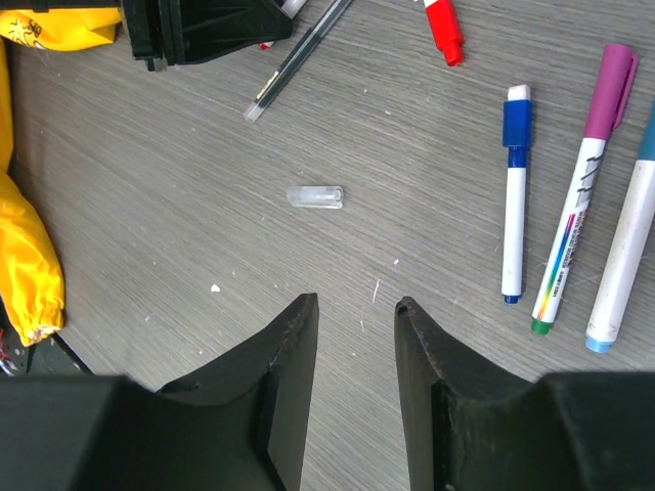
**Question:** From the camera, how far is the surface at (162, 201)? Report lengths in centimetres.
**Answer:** 40.5 centimetres

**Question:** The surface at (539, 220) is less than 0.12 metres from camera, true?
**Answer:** no

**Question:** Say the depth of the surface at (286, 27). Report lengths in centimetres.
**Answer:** 29.0 centimetres

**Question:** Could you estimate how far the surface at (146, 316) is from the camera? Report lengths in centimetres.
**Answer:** 43.7 centimetres

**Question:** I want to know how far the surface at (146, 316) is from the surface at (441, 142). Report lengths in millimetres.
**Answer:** 329 millimetres

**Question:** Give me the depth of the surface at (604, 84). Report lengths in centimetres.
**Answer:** 19.1 centimetres

